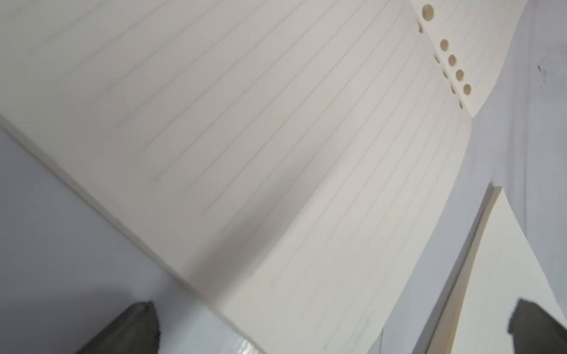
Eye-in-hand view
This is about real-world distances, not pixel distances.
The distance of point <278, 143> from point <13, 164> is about 0.068 meters.
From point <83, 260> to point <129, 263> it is 0.010 meters.
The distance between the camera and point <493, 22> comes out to 0.209 meters.
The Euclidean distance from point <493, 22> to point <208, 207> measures 0.208 meters.
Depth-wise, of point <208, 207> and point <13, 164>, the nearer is point <13, 164>.
